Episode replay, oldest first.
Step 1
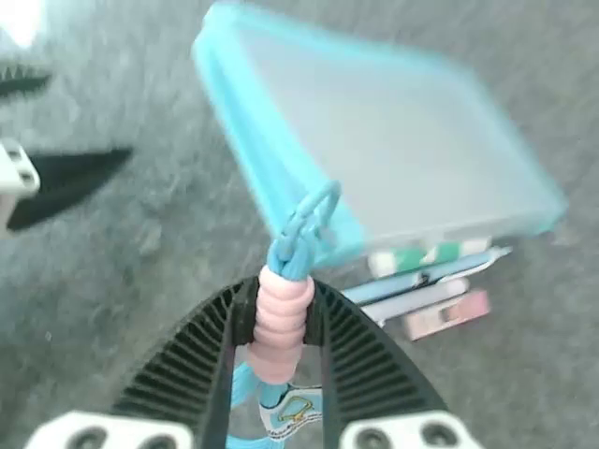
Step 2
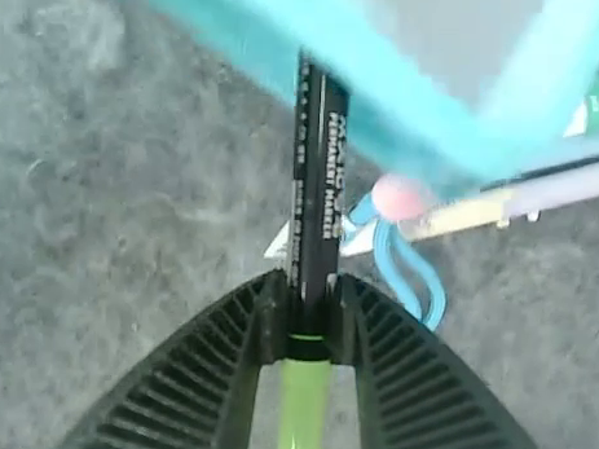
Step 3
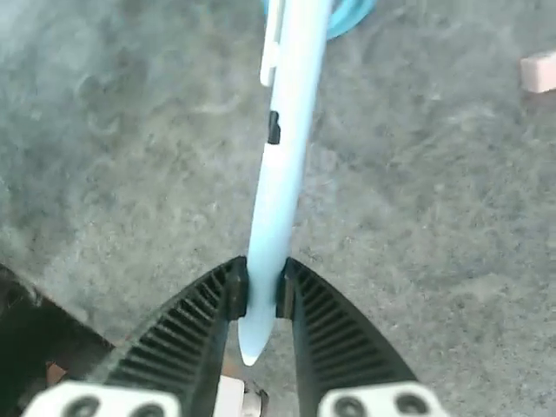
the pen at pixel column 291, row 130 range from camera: 11.5 cm
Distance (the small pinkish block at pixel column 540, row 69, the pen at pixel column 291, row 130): 15.0 cm
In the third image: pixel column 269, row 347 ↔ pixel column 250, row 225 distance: 9.1 cm
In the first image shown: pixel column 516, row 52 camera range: 33.0 cm
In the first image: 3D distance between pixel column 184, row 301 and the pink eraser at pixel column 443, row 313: 18.2 cm
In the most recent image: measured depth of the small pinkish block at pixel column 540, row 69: 19.0 cm
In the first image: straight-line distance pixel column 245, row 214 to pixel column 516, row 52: 24.5 cm
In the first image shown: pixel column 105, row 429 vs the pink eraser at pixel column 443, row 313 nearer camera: pixel column 105, row 429
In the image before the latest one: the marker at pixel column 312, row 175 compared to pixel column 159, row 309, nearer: the marker at pixel column 312, row 175
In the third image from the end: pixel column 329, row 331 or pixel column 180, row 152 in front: pixel column 329, row 331
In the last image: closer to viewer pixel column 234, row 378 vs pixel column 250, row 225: pixel column 250, row 225
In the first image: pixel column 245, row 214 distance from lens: 28.9 cm
